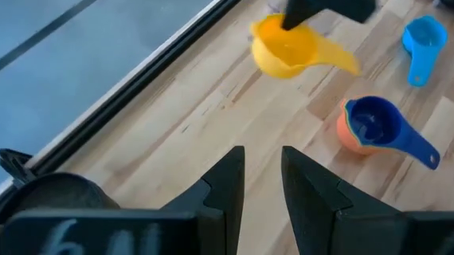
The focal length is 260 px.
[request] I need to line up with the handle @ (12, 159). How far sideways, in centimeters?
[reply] 35.3 cm to the left.
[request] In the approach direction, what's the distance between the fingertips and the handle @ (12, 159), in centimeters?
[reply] About 23.4 cm.
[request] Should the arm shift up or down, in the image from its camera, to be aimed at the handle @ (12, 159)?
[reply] Down.
